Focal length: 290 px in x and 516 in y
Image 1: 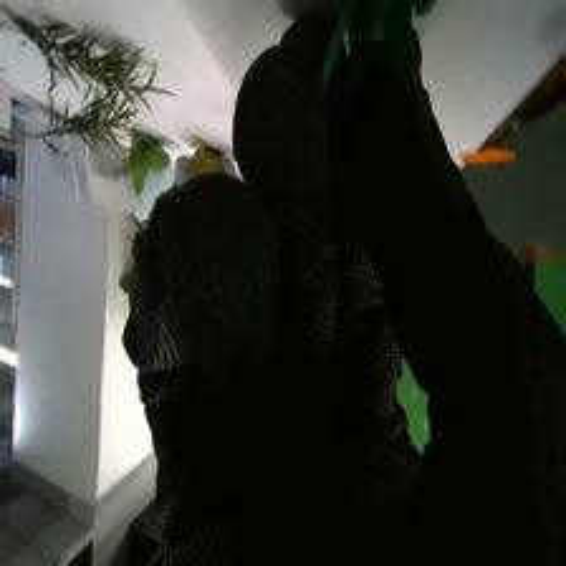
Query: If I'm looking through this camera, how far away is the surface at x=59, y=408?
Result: Roughly 9.3 ft.
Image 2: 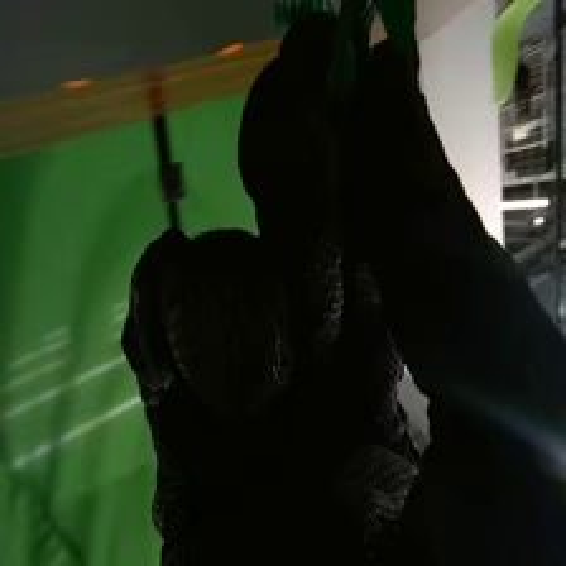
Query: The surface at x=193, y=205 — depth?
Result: I'd say 4.1 ft.
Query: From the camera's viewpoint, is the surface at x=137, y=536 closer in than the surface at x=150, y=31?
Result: No.
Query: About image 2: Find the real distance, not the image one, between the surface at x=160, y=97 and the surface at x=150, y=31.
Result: ~0.4 ft
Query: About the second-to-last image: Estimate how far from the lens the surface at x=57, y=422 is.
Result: About 9.3 ft from the camera.
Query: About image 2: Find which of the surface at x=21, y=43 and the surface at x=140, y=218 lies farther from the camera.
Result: The surface at x=140, y=218 lies farther out.
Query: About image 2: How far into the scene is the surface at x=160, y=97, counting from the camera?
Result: Estimated at 1.2 ft.
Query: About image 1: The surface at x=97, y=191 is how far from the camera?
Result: Estimated at 8.6 ft.
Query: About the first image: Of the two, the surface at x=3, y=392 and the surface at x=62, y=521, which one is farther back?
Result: That would be the surface at x=3, y=392.
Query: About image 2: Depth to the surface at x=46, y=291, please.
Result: 3.6 ft or so.
